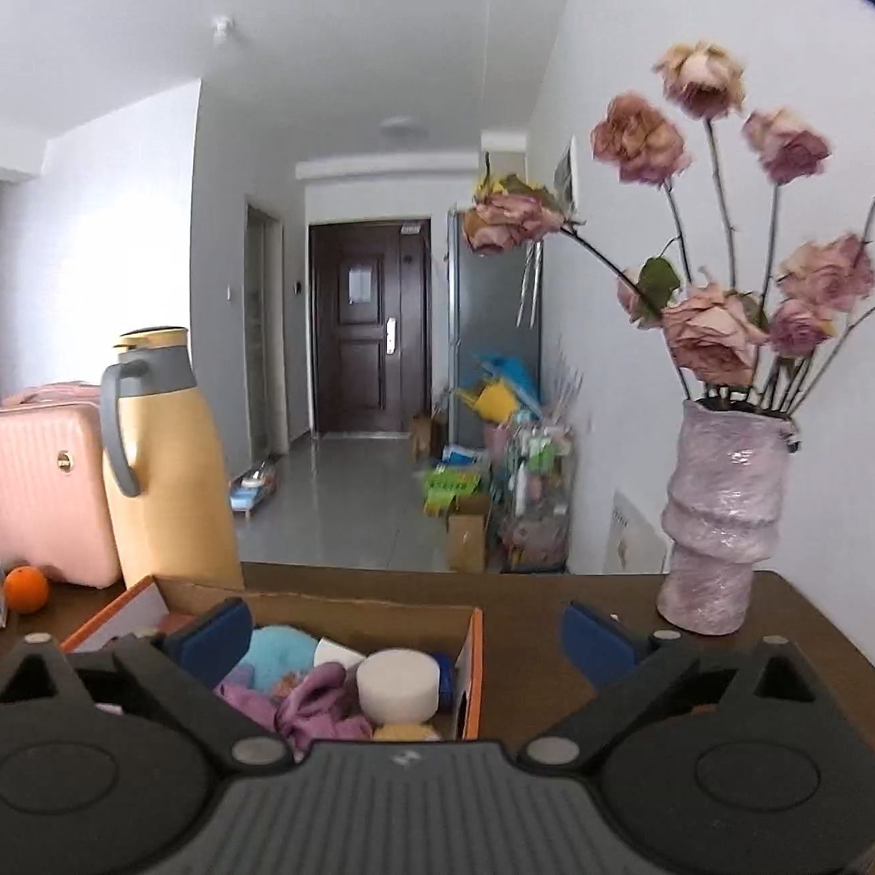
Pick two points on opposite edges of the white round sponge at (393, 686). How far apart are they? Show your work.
Real span ≈ 5.8 cm
Endpoints: (357, 688), (440, 685)
Span in pixels = sqrt((440 - 357)^2 + (688 - 685)^2) = 83 px
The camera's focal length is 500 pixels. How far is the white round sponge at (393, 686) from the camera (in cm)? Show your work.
Distance = focal length * real span / span in pixels = 500 * 5.8 / 83 = 34.9 cm
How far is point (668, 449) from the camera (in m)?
1.08
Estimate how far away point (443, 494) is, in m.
2.75
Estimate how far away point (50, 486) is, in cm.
49.3
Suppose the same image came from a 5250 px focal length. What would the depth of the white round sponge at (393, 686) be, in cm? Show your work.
Distance = focal length * real span / span in pixels = 5250 * 5.8 / 83 = 366.9 cm
